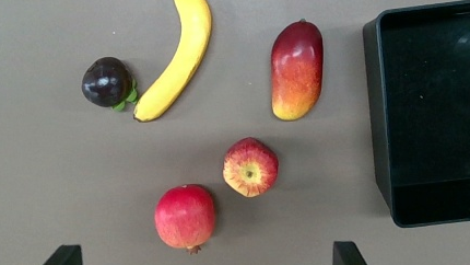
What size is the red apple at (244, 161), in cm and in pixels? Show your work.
True size ~ 6.6 cm
Opposite edges: (230, 147), (269, 186)
Apparent size = sqrt((269 - 230)**2 + (186 - 147)**2) = 55 px
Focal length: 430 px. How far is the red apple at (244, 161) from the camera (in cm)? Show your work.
Depth = focal length * true size / apparent size = 430 * 6.6 / 55 = 51.6 cm
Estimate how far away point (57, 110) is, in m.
0.57
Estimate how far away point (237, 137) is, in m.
0.57
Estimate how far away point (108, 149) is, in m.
0.58
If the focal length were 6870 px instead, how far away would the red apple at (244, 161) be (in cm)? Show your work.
Depth = focal length * true size / apparent size = 6870 * 6.6 / 55 = 824.4 cm
